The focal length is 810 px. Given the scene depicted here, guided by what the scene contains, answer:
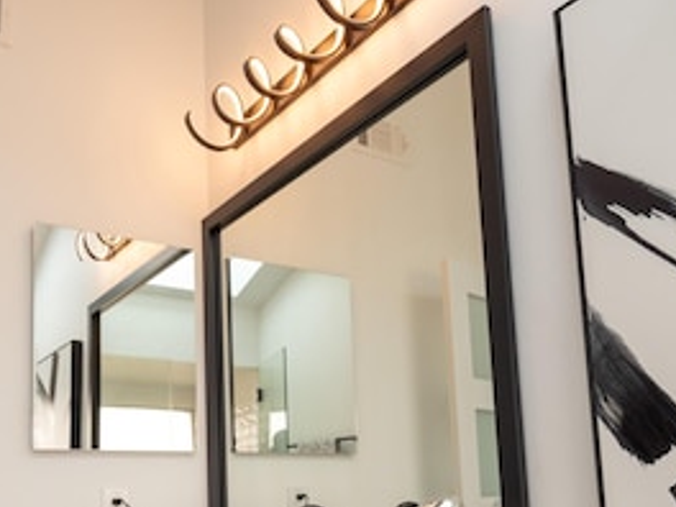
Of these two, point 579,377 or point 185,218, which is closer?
point 579,377

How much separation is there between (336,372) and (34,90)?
4.09 ft

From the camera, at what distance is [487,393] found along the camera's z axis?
156 centimetres

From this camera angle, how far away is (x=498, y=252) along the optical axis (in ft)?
5.14

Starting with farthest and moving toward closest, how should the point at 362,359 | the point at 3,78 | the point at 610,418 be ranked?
the point at 3,78, the point at 362,359, the point at 610,418

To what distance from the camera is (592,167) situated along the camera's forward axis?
1420mm

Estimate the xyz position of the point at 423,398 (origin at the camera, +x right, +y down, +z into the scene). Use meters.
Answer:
(0.18, 0.31, 1.73)

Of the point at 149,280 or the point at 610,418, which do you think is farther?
the point at 149,280

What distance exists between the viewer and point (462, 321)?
1.65 metres

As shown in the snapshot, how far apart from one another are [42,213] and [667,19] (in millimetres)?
1689

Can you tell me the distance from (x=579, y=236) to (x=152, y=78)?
170 centimetres

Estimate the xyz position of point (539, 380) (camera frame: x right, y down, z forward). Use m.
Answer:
(0.36, 0.23, 1.47)

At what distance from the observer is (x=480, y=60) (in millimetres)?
1684

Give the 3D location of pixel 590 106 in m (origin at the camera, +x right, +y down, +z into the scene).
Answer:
(0.42, -0.24, 1.45)

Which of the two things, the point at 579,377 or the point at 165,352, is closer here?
the point at 579,377

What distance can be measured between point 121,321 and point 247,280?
1.26 ft

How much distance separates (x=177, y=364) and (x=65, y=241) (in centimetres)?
48

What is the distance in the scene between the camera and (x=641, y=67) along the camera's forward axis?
1.38 m

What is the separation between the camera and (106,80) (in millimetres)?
2575

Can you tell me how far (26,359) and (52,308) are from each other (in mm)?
159

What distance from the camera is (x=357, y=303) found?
1.97 m

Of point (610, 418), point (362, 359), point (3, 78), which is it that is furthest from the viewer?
point (3, 78)

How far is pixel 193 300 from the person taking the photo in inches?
98.7
